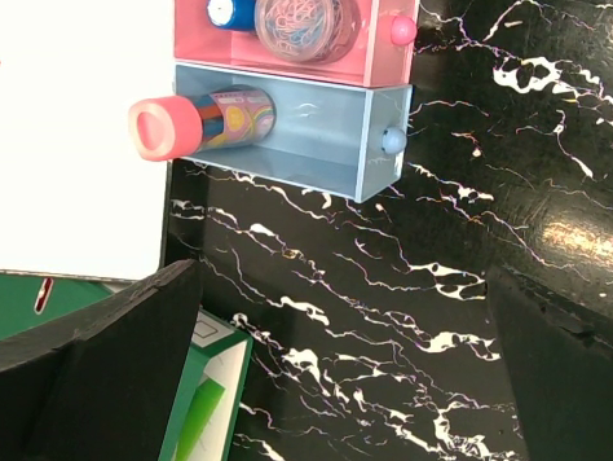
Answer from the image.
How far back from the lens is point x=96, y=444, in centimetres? I'd say 9.5 centimetres.
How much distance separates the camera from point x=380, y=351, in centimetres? I'd say 44.2 centimetres.
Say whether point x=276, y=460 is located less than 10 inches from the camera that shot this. no
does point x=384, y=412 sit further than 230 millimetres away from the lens yes
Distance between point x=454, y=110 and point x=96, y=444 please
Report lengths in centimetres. I'd say 32.6 centimetres.
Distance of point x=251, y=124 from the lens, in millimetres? I'd say 401 millimetres.
